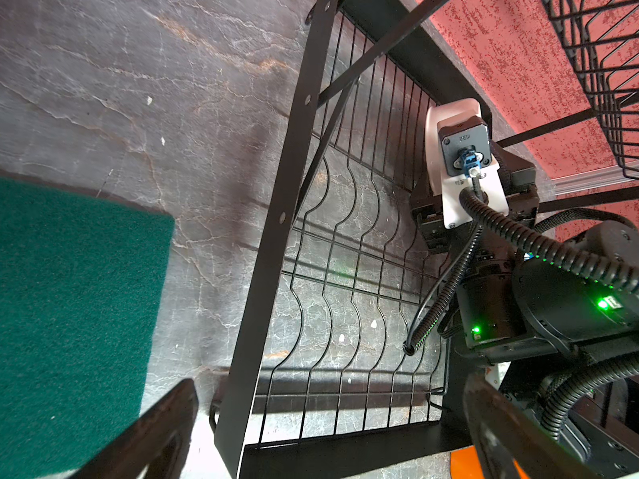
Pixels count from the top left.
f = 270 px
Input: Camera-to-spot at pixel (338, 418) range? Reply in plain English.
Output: The spot at pixel (338, 418) sits 0.274m from the camera.
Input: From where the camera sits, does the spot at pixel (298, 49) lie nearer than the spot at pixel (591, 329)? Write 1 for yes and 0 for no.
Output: 0
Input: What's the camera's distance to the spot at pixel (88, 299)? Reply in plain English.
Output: The spot at pixel (88, 299) is at a depth of 0.175m.
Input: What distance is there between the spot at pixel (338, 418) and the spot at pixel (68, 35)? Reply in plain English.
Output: The distance of the spot at pixel (338, 418) from the spot at pixel (68, 35) is about 0.363m.
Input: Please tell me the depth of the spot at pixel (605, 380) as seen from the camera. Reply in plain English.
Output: Relative to the camera, the spot at pixel (605, 380) sits at a depth of 0.159m.
